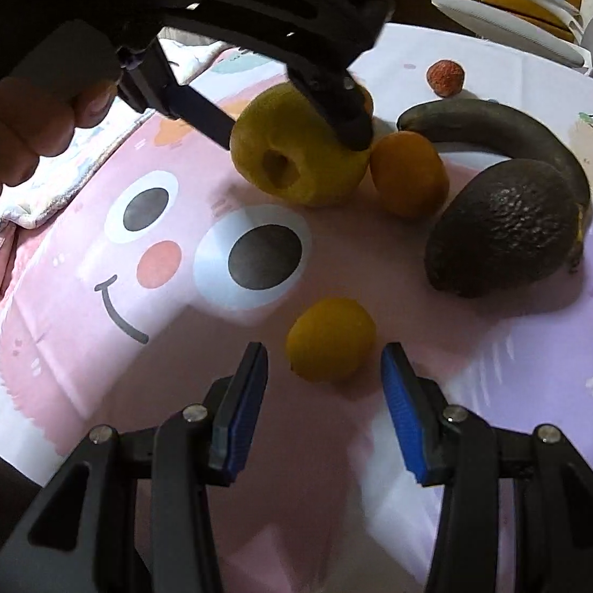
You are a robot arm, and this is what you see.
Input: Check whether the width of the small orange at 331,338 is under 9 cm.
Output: Yes.
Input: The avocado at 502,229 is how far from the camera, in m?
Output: Its depth is about 0.110 m.
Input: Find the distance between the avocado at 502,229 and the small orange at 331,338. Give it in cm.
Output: My estimate is 7.6 cm.
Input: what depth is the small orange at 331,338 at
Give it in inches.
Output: I'd say 4.6 in.
